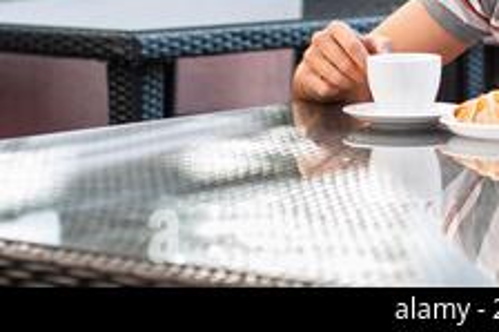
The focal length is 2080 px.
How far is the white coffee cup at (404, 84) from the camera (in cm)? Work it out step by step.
Edges: (367, 81), (441, 81)
True span: about 8.3 cm
Span in pixels = 441 - 367 = 74 px
Depth = focal length * true span / span in pixels = 2080 * 8.3 / 74 = 233.3 cm
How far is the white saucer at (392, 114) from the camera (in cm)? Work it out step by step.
Edges: (342, 111), (452, 111)
True span: about 12.2 cm
Span in pixels = 452 - 342 = 110 px
Depth = focal length * true span / span in pixels = 2080 * 12.2 / 110 = 230.7 cm
